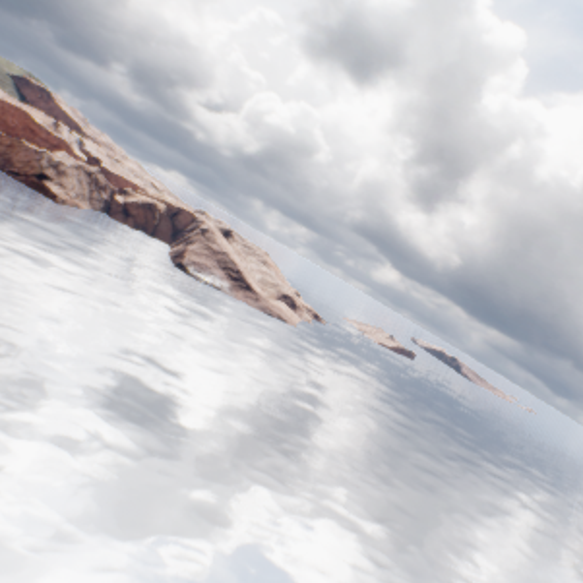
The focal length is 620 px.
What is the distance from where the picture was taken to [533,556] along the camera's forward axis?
240 ft

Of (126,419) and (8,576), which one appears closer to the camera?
(8,576)

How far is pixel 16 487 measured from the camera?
37.3m

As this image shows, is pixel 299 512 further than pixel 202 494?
Yes

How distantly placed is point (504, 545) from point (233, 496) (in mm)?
40422

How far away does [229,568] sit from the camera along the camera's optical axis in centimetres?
3966

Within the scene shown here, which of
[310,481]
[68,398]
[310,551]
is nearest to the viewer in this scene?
[310,551]

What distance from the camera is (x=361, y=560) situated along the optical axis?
4947cm

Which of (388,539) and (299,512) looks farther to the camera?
(388,539)

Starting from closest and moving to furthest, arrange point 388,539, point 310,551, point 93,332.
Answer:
point 310,551 < point 388,539 < point 93,332

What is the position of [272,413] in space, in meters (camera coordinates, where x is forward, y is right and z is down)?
(73.69, -1.62, 14.41)

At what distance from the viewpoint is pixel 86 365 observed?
195ft

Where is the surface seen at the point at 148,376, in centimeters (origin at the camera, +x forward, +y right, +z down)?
(6448, -1353, 858)

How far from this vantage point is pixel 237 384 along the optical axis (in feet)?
254

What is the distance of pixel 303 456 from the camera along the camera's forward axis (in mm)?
65540

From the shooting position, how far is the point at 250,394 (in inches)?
3016

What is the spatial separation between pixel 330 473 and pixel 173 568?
29856 millimetres

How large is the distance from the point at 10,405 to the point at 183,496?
13.2 m

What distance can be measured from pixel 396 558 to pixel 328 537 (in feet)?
24.0

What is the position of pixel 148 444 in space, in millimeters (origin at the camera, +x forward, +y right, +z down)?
(50355, -10548, 11937)

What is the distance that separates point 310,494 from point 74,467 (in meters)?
22.6

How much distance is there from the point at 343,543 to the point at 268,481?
8.51 m

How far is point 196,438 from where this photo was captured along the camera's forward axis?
184 feet
